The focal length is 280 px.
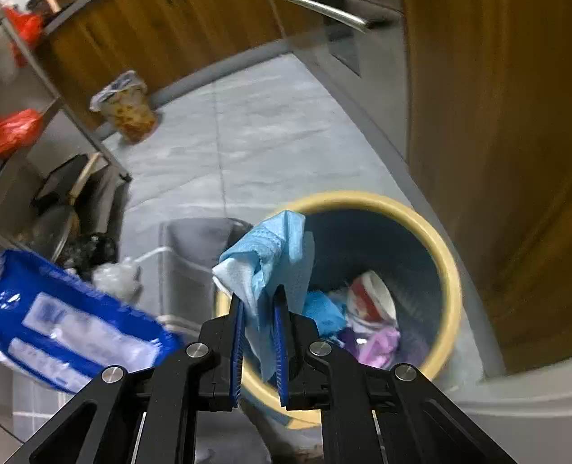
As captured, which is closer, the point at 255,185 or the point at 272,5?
the point at 255,185

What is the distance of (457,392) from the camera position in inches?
14.50

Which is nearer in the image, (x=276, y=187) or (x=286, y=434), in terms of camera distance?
(x=286, y=434)

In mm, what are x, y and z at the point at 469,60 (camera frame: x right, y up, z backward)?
(208, 185, -212)

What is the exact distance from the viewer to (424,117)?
0.375 metres

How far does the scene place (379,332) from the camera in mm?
442

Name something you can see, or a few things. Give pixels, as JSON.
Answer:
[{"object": "blue pack", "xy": [74, 327]}]

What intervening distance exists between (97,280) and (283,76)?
112.8 centimetres

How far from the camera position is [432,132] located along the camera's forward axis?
0.372 metres

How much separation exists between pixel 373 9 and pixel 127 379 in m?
0.530

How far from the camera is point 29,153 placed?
30.03 inches

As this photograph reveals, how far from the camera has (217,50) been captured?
114.0 cm

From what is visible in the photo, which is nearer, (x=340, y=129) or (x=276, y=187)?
(x=276, y=187)

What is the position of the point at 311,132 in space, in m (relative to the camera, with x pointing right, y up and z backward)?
(0.084, 0.313, -0.835)

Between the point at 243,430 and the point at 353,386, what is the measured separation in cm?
33.8

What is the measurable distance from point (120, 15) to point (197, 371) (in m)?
1.488

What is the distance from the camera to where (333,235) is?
0.382 metres

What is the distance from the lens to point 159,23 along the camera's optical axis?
929mm
